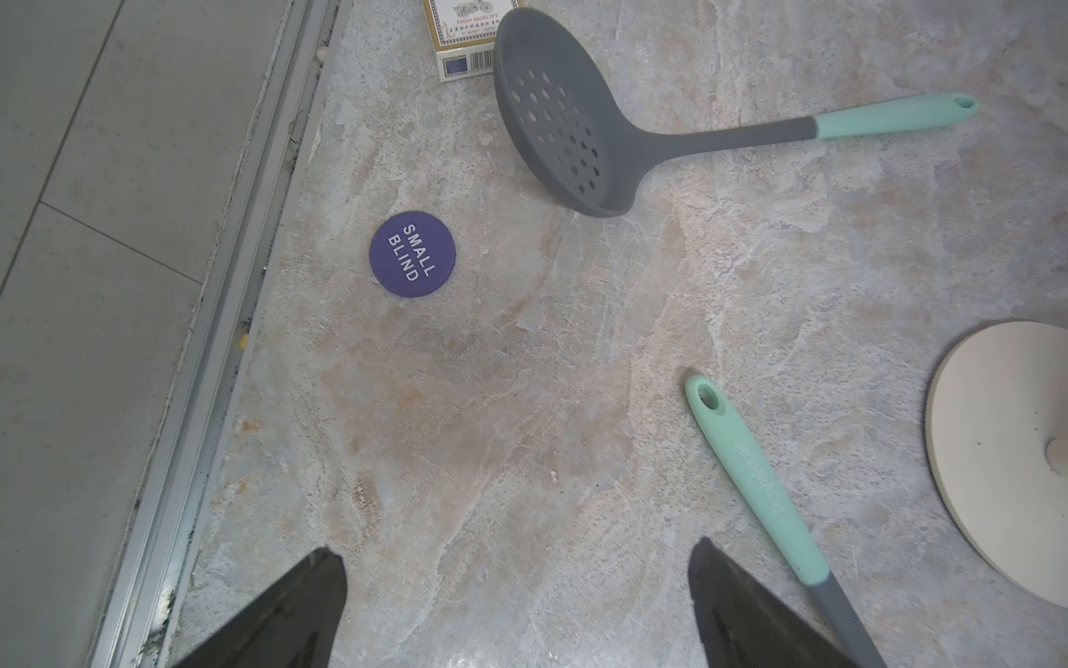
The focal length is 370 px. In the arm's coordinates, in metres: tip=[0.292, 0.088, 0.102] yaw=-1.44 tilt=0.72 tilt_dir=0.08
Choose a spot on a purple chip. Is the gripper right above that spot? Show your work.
Purple chip: at (411, 254)
Spot straight below the gripper: (510, 508)
Offset right in the image ~ -0.055 m
Offset up in the image ~ 0.124 m
Image right, in the arm's axes = (cos(yaw), sin(yaw)) = (cos(-1.44), sin(-1.44)) = (0.130, -0.991)
Image up, in the arm's axes = (-sin(yaw), cos(yaw)) = (0.991, 0.130)
Move = offset right * image right + offset up * image up = -0.055 * (0.130, -0.991) + 0.124 * (0.991, 0.130) = (0.116, 0.071) m
Goal = tip + move = (0.292, 0.088) + (0.116, 0.071) = (0.408, 0.159) m
Distance to move = sqrt(0.116**2 + 0.071**2) = 0.136 m
Lined up (within 0.02 m)? 0.136 >= 0.02, so no
